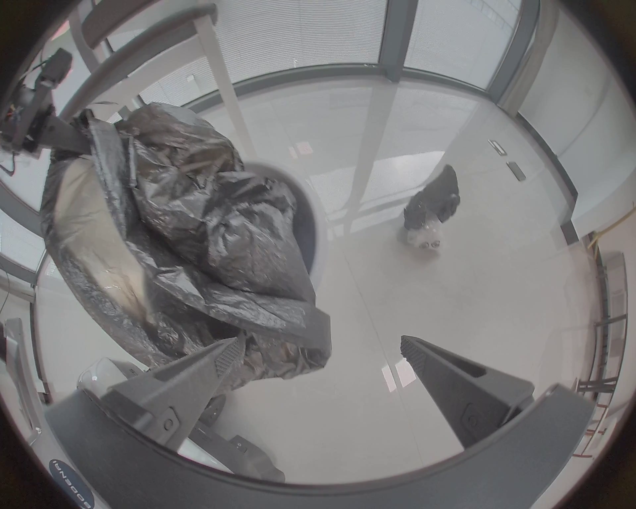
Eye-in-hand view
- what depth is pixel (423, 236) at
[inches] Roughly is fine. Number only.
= 14
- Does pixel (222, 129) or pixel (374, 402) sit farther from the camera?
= pixel (222, 129)
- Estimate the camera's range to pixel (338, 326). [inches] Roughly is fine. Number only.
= 14
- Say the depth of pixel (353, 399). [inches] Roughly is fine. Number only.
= 12
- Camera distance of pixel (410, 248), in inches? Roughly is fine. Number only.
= 16
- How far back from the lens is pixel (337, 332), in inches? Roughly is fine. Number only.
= 14
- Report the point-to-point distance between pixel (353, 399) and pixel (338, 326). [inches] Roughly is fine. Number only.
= 7
